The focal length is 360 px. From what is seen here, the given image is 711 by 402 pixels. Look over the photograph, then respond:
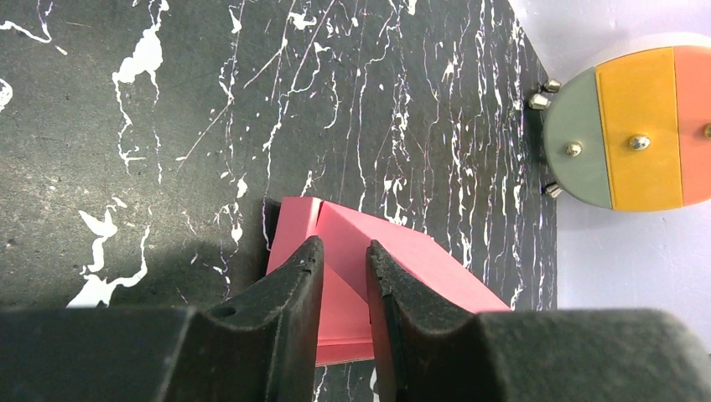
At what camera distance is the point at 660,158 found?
0.486 m

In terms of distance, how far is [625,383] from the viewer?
29 mm

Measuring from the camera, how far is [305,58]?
21.6cm

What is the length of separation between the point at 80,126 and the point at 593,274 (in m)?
0.767

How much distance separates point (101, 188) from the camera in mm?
134

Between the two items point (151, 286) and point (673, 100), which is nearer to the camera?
point (151, 286)

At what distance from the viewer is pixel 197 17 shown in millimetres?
166

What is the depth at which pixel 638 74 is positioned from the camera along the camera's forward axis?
1.513ft

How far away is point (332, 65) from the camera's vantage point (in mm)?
233

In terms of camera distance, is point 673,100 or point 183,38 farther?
point 673,100

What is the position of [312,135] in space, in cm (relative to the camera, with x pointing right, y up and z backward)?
(-2.2, 4.1, -21.7)

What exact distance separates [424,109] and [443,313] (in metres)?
0.271

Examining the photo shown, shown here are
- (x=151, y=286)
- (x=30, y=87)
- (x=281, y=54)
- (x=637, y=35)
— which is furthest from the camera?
(x=637, y=35)

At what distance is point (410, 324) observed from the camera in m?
0.066

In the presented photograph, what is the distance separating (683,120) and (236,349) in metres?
0.615

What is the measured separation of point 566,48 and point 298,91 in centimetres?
64.2

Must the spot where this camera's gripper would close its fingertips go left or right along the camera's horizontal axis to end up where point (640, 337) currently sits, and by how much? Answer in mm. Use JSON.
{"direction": "right", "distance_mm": 28}

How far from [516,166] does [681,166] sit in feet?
0.685

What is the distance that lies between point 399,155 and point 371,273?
18.1cm

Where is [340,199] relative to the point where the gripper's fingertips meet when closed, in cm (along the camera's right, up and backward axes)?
(-0.3, 2.1, -8.2)

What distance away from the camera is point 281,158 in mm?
198

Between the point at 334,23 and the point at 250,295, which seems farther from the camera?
the point at 334,23

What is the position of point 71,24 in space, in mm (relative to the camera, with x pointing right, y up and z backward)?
(-100, 65, -129)

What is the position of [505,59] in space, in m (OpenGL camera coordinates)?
(0.219, 0.203, -0.505)

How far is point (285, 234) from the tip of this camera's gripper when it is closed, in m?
0.042

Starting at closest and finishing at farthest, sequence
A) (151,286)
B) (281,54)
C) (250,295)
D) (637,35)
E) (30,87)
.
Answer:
(250,295), (30,87), (151,286), (281,54), (637,35)

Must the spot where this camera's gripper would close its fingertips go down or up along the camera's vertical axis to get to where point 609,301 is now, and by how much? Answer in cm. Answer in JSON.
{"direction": "down", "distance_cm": 15.1}
